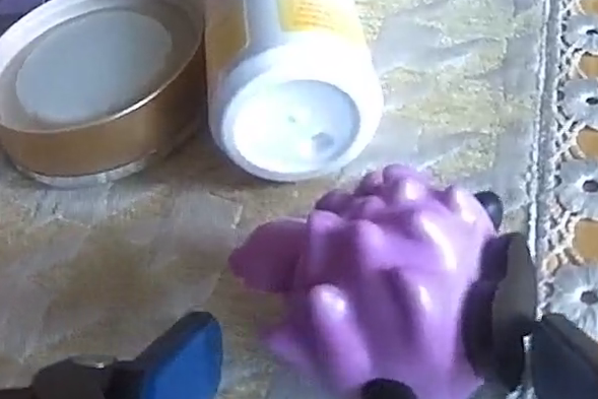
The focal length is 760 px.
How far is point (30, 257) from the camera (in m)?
0.197
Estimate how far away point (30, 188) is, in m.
0.216
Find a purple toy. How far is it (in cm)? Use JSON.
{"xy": [404, 285], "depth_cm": 12.6}
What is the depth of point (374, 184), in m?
0.142
